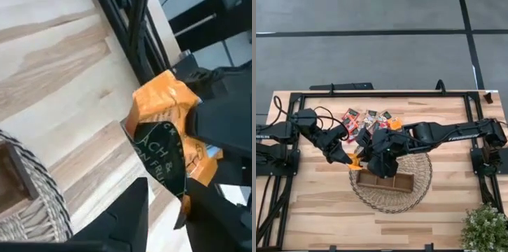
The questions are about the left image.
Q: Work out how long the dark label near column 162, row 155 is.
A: 0.030m
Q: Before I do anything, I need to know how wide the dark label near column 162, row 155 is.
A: 0.016m
